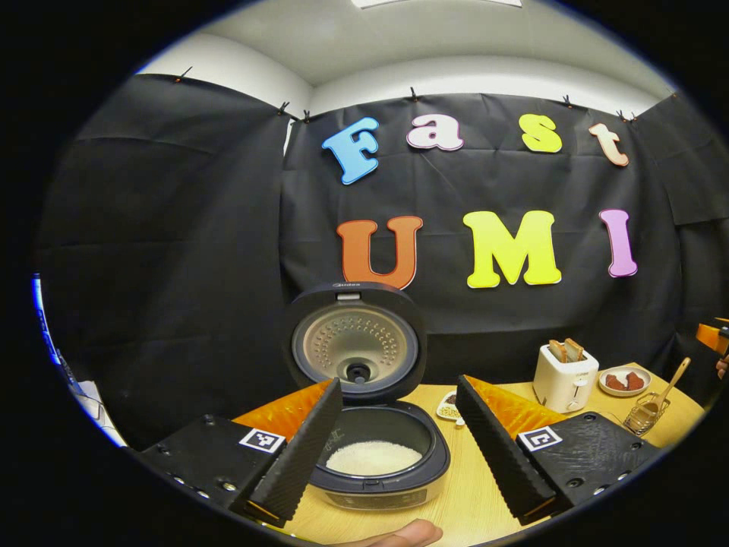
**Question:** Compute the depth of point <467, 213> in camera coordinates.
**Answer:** About 28.5 in

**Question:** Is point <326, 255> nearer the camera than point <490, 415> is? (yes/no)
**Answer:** No

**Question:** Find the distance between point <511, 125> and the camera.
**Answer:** About 25.2 in

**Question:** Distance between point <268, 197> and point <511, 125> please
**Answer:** About 39.6 in

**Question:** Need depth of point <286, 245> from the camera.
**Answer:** About 36.0 in

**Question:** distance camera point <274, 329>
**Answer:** About 34.4 in

